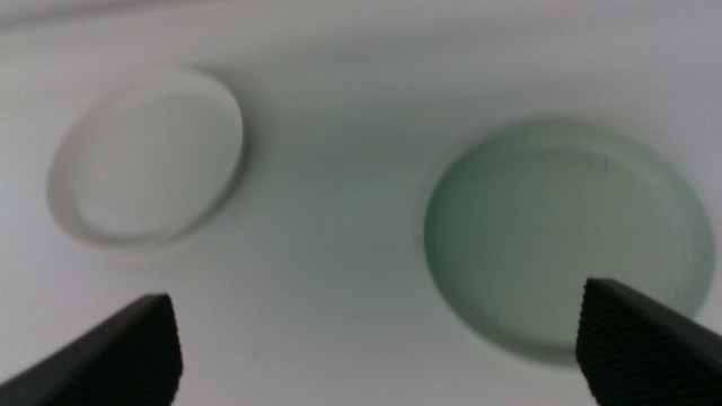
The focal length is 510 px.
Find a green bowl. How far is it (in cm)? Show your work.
Pixel: (570, 232)
Endpoints: (437, 286), (690, 187)
Size in the image = sqrt((690 - 437)**2 + (286 - 187)**2) = 272 px
True size ~ 19.4 cm
Distance from the camera = focal length * true size / size in the image = 510 * 19.4 / 272 = 36.4 cm
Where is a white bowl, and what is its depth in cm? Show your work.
Pixel: (146, 155)
Endpoints: (74, 236), (224, 85)
Size in the image = sqrt((224 - 74)**2 + (236 - 85)**2) = 213 px
True size ~ 18.9 cm
Distance from the camera = focal length * true size / size in the image = 510 * 18.9 / 213 = 45.3 cm
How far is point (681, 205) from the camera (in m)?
0.36
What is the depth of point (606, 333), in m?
0.11
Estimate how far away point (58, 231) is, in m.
0.45
